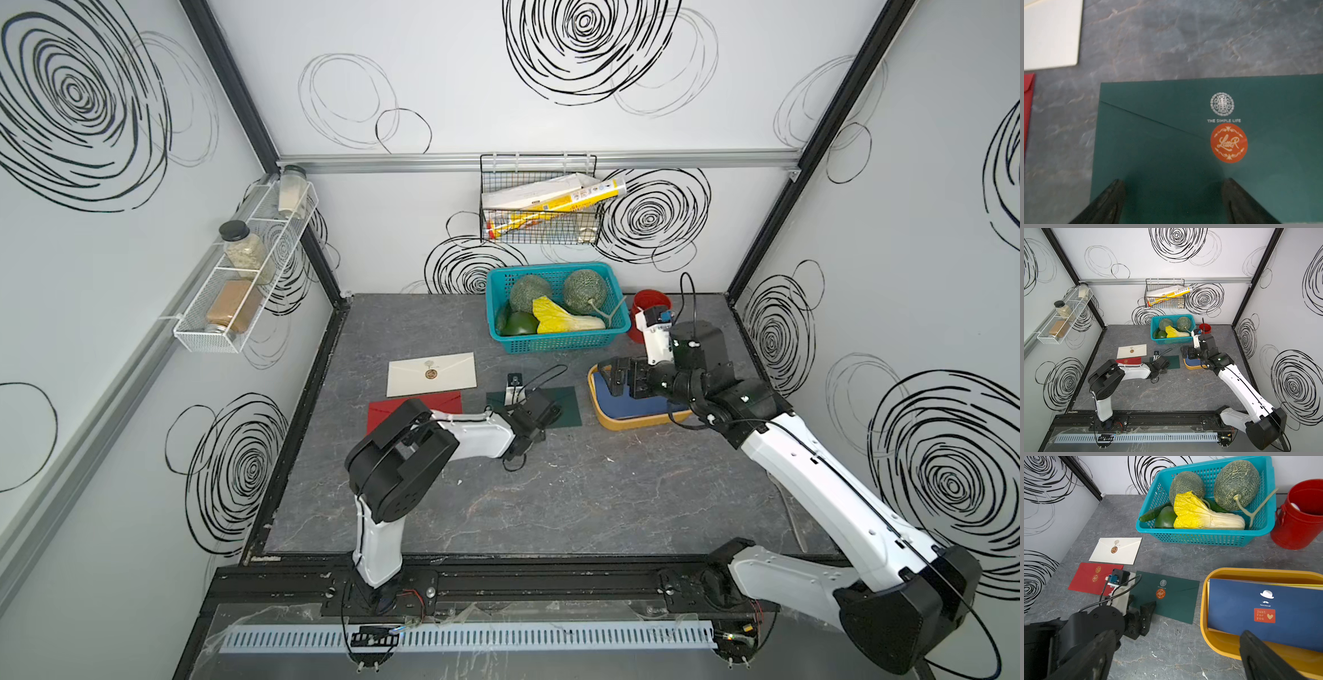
L/R offset from the gripper to the storage box at x=1219, y=642 = 9 centimetres to the right
the navy envelope at x=1276, y=600 fingertip range = 25 centimetres
L/R offset from the gripper to the red bucket at x=1296, y=531 = 27 centimetres to the right
tool tip to the storage box at x=1219, y=642 along axis = 12 centimetres
the red bucket at x=1296, y=531 along-axis offset from the fingertips = 23 centimetres
